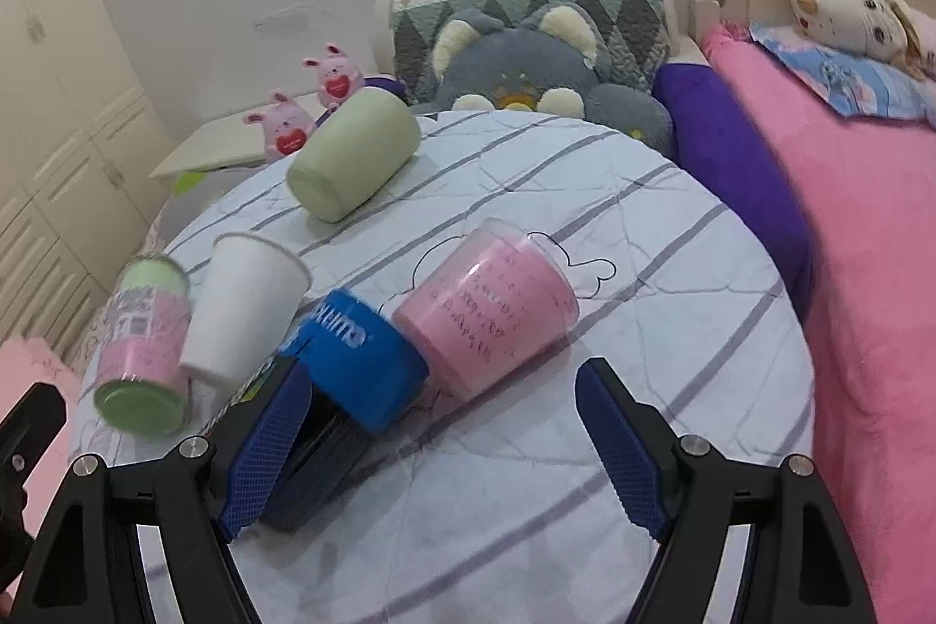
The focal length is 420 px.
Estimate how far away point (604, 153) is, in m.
0.305
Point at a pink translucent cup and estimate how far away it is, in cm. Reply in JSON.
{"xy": [499, 300], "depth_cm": 17.1}
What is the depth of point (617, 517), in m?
0.133
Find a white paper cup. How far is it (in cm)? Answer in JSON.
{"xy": [255, 284], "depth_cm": 21.9}
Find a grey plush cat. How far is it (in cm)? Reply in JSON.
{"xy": [548, 65], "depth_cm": 72.6}
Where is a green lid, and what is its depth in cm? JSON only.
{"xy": [132, 406], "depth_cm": 18.5}
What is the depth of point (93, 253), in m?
1.314
